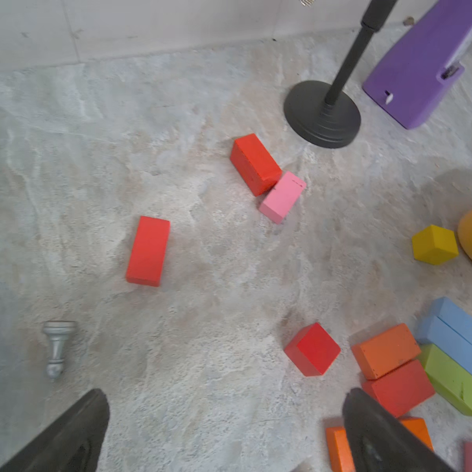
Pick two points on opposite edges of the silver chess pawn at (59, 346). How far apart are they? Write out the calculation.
Real size ≈ 3.8 cm
Edge pixels: (59, 321), (59, 375)
Size in the image = 375 - 321 = 54 px
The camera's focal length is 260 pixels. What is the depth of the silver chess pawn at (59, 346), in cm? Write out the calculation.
Distance from the camera = focal length × real size / size in the image = 260 × 3.8 / 54 = 18.3 cm
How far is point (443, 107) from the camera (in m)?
0.44
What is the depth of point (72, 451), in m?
0.07
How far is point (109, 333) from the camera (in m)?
0.22
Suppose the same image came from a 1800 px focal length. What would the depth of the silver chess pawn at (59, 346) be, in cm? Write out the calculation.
Distance from the camera = focal length × real size / size in the image = 1800 × 3.8 / 54 = 126.7 cm
